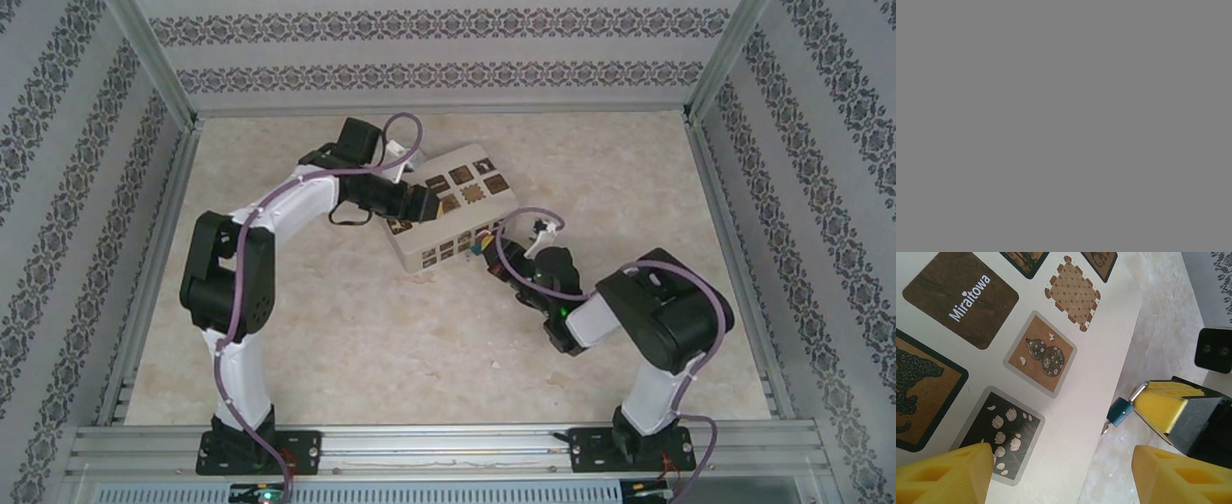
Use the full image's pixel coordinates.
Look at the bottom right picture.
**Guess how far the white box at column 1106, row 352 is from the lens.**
15.4 cm

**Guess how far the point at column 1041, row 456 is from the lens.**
11.4 cm

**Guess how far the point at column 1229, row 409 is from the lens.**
18.9 cm

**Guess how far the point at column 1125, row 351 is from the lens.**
16.9 cm

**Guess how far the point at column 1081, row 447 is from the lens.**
13.3 cm

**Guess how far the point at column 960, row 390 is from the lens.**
9.2 cm

